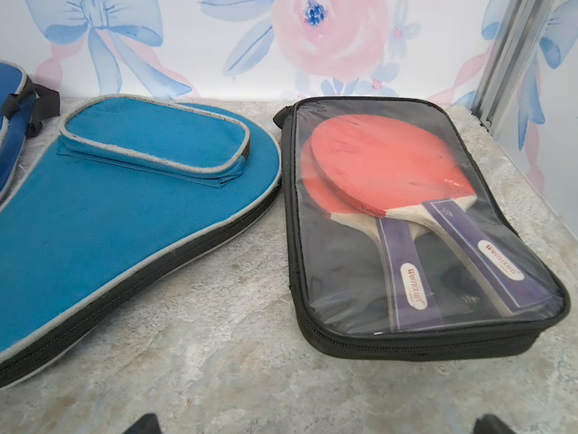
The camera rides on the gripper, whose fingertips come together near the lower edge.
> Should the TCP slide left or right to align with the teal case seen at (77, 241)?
Left
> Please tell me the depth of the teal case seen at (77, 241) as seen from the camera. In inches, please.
Approx. 8 inches
